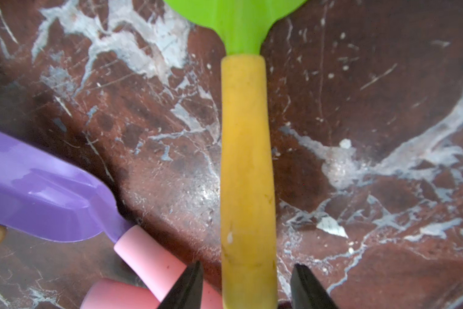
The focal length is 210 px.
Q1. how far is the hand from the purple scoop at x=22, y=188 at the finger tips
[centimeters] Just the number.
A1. 13.5

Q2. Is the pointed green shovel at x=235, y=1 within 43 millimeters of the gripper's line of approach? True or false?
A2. False.

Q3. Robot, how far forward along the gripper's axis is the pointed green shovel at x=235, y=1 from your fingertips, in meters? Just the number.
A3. 0.027

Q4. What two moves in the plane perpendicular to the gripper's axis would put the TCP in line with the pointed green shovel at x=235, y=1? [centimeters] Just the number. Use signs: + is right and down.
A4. [-0.5, -10.0]

